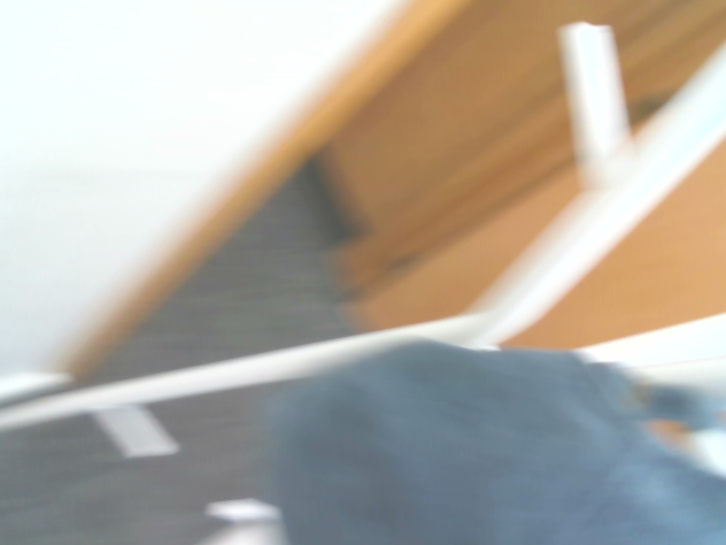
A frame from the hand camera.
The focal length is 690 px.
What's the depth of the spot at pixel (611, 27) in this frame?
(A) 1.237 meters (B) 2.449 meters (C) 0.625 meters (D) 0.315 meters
(A) 1.237 meters

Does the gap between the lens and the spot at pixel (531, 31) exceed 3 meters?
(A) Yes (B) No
(B) No

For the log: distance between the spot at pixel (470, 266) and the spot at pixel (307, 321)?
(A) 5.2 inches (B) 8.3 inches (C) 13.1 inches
(C) 13.1 inches

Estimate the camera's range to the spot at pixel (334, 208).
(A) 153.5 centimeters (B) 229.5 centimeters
(A) 153.5 centimeters

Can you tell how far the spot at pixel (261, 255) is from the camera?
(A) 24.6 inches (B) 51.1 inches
(B) 51.1 inches

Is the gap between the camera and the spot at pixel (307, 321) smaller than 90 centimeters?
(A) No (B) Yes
(A) No

